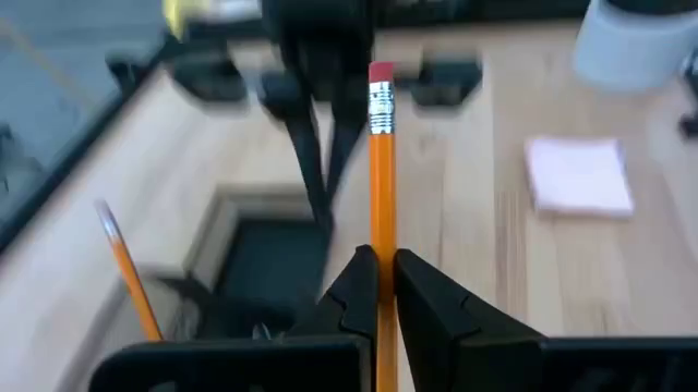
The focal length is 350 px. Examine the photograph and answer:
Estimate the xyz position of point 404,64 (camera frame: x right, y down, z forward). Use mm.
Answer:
(72, -187, 488)

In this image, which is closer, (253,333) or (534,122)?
(253,333)

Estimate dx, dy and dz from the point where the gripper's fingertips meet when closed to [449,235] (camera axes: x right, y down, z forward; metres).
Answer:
(0.080, 0.014, 0.216)

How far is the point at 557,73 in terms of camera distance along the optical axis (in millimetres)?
425

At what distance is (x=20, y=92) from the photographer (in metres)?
2.552

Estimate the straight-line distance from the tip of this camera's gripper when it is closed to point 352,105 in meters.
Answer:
0.127

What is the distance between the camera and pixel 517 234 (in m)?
0.314

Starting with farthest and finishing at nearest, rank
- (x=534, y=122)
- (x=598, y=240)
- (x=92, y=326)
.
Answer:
(x=534, y=122), (x=92, y=326), (x=598, y=240)

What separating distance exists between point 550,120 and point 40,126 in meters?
2.912

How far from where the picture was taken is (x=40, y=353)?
33.0cm

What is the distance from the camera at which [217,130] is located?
48.3 cm

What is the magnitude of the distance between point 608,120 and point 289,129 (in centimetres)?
35.1

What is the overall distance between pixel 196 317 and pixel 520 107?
0.408m

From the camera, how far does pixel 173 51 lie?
0.619 metres

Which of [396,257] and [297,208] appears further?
[297,208]

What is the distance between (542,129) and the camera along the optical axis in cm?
38.0

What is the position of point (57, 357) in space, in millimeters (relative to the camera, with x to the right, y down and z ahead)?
(-273, 147, 324)

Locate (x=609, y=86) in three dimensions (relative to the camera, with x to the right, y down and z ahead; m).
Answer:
(0.281, -0.124, 0.381)

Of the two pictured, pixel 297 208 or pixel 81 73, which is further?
pixel 81 73

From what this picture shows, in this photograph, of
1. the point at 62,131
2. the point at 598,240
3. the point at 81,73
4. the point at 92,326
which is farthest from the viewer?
the point at 81,73

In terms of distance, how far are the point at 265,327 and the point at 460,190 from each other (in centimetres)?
22.4

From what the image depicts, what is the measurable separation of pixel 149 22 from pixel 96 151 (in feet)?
9.975

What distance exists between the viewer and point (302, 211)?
0.373 meters

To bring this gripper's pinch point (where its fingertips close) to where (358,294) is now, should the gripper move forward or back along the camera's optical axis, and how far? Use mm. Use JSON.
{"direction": "back", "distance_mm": 35}

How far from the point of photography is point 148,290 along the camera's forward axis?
349mm

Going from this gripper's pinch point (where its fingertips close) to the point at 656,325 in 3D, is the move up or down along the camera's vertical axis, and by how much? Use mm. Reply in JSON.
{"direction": "down", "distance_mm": 72}

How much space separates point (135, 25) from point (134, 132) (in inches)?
122.45
